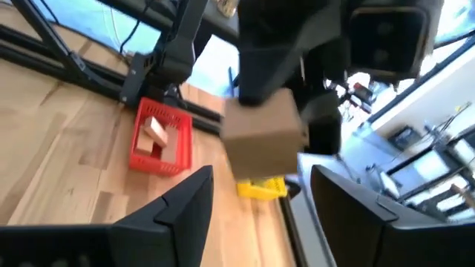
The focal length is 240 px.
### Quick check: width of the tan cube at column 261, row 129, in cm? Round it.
3 cm or so.

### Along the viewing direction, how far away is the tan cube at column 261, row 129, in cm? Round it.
Estimated at 10 cm.

